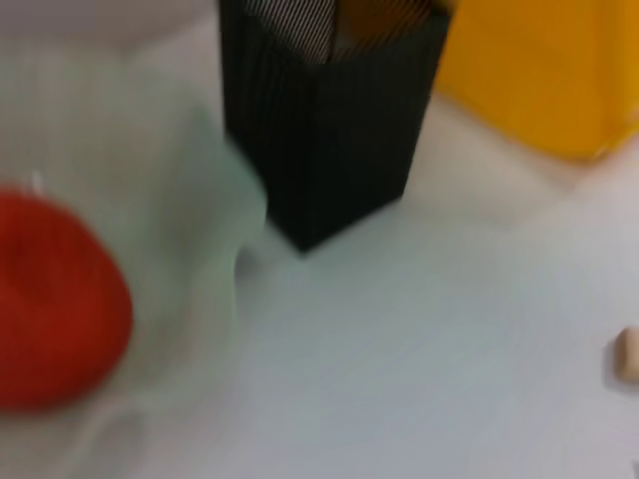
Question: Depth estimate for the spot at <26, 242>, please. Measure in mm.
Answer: 230 mm

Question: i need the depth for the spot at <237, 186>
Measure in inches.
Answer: 11.0 in

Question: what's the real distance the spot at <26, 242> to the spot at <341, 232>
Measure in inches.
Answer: 6.4 in

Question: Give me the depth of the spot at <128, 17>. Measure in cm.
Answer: 38.5 cm

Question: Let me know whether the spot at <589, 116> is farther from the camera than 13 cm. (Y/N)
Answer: Y

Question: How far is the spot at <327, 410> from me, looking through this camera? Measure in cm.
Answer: 27.8 cm

